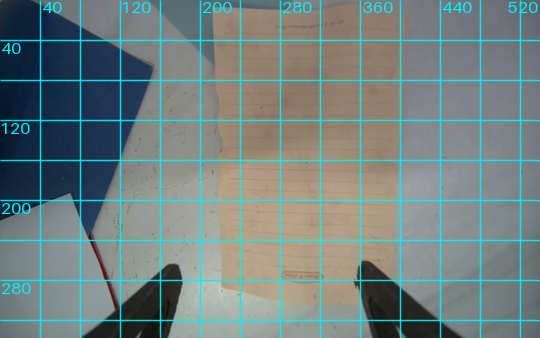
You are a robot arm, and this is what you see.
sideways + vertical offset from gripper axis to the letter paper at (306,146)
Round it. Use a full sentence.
The gripper is lined up with the letter paper at (306,146) once it moves 0.03 m to the right and 0.03 m up.

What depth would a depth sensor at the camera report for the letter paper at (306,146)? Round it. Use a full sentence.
The estimated depth of the letter paper at (306,146) from the camera is 0.15 m.

